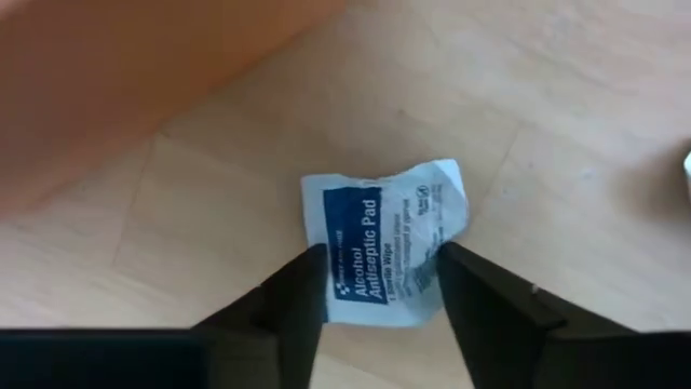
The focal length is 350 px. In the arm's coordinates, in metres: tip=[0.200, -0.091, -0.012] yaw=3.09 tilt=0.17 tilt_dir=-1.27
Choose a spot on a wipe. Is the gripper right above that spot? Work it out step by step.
Wipe: at (385, 257)
Where the gripper would land: (380, 255)
Error right in the image ≈ 0.001 m
Error up in the image ≈ 0.005 m
Image right, in the arm's axes = (cos(yaw), sin(yaw)) = (cos(3.09), sin(3.09)) = (-0.999, 0.052)
Image up, in the arm's axes = (-sin(yaw), cos(yaw)) = (-0.052, -0.999)
Move = error right × image right + error up × image up = 0.001 × (-0.999, 0.052) + 0.005 × (-0.052, -0.999) = (-0.001, -0.005) m
New position = tip + move = (0.200, -0.091) + (-0.001, -0.005) = (0.199, -0.096) m
Distance to move = √((-0.001)² + (-0.005)²) = 0.005 m
Lined up (within 0.02 m)? 0.005 < 0.02, so yes
